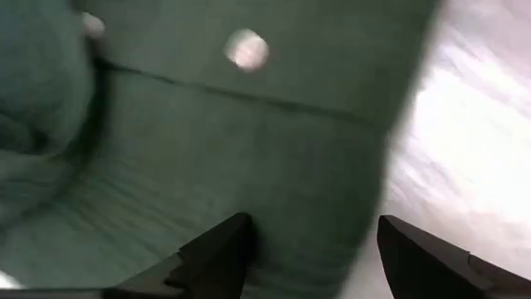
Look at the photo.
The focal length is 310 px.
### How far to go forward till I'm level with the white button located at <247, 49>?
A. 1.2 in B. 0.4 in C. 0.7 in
A.

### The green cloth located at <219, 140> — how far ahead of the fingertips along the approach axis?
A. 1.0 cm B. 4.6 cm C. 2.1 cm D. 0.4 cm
C.

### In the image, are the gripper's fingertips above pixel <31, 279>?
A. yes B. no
A.

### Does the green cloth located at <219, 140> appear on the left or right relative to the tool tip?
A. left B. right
A.

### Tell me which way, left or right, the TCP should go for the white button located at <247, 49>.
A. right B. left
B.

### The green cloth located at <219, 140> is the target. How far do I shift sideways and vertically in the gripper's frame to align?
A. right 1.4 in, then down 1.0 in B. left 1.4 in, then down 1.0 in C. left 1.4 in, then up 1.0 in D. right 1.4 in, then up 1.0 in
C.

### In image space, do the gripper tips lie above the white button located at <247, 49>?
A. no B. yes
A.

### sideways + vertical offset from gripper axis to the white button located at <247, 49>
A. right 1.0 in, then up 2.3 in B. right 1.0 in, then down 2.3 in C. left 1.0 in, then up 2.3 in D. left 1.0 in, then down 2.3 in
C.

